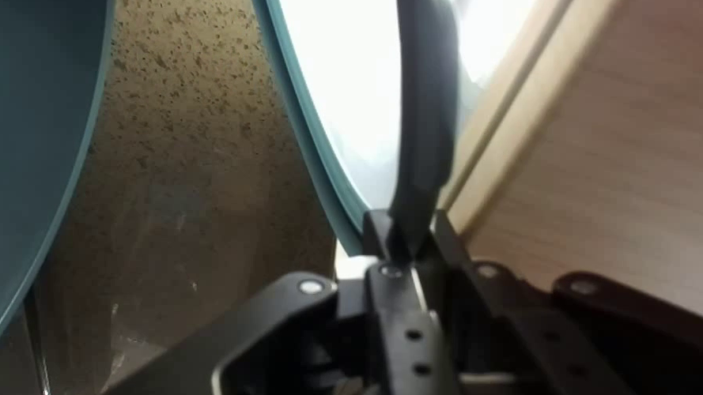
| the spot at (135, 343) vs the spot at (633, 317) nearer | The spot at (633, 317). |
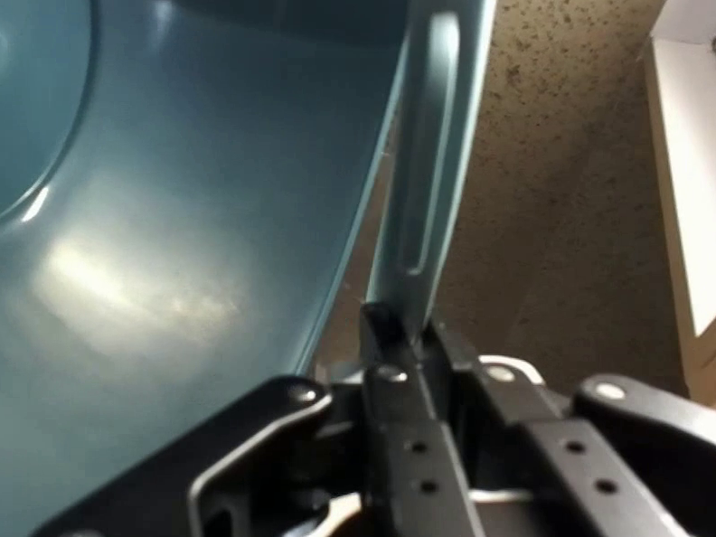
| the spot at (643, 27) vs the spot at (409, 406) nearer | The spot at (409, 406). |
